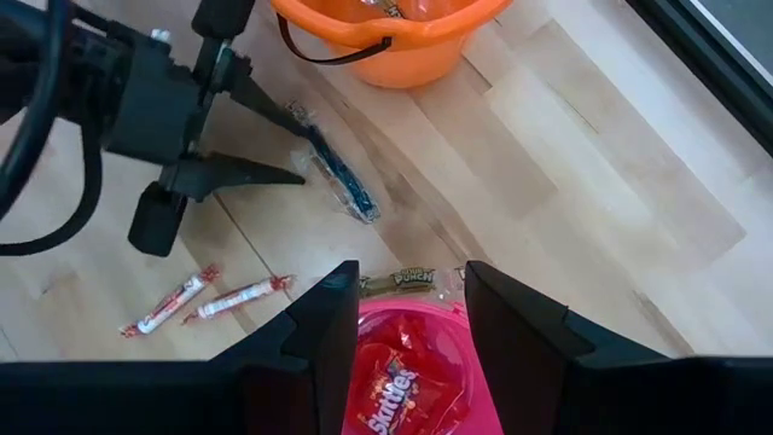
How far away from the fingertips is the orange bucket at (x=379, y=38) in centimetres? Answer in JSON.
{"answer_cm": 12.4}

